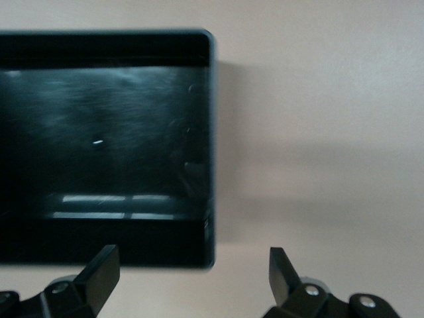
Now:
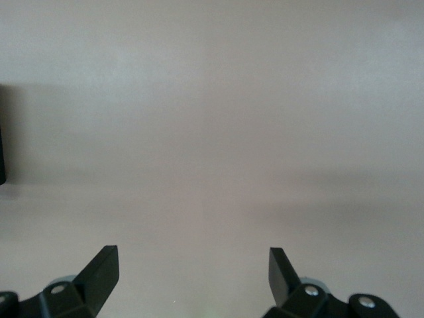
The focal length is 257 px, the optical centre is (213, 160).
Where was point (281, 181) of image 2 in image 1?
[235, 224]
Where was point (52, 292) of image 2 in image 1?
on the gripper
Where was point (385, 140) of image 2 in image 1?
[391, 178]
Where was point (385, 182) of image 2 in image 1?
[382, 235]
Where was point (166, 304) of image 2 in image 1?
out of view
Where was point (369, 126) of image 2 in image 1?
[370, 157]
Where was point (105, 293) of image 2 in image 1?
on the gripper
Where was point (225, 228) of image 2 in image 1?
[154, 281]
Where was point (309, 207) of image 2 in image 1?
hidden
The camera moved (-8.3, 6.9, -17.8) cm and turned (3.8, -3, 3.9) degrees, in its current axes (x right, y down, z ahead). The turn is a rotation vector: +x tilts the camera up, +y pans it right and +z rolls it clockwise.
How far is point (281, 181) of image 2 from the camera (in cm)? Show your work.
Same point in image 1: (235, 224)
Lens distortion: small
Corrected for the turn = (235, 224) rotated by (-3.8, 3, -3.9) degrees = (254, 241)
Disparity in y = 241 - 181 = 60 px
Pixels from centre = 241 - 160 = 81 px
Depth = (focal length * move down - pixels from centre * move ahead) / disparity = (257 * 6.9 - 81 * (-17.8)) / 60 = (1773.3 - (-1441.8)) / 60 = 3215.1 / 60 = 53.6 cm
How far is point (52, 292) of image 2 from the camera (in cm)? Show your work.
Same point in image 1: it moves with the camera, so can't triangulate
Estimated depth ≈ 10.3 cm
